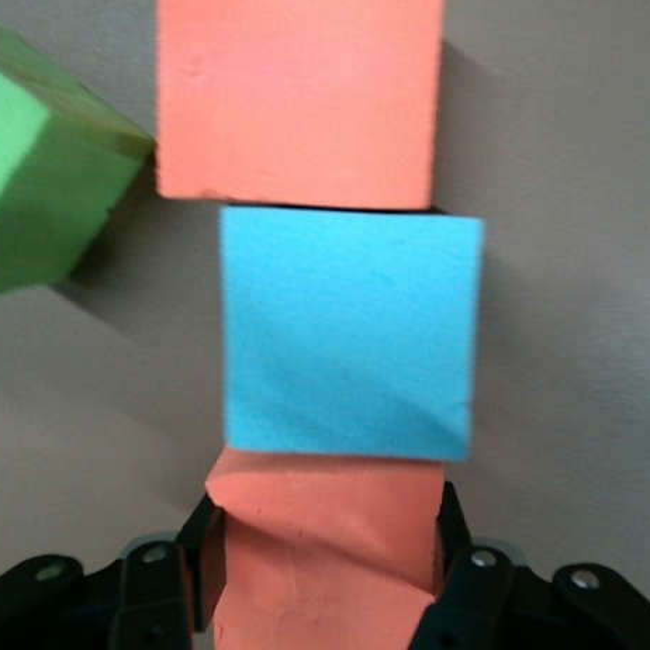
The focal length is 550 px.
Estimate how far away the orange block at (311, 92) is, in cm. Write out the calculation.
Real size ≈ 6.2 cm
Edges: (159, 92), (436, 92)
Apparent size = 436 - 159 = 277 px
Depth = focal length × real size / apparent size = 550 × 6.2 / 277 = 12.3 cm
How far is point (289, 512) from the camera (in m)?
0.14
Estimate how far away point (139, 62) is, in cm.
17.6
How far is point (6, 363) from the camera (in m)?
0.20
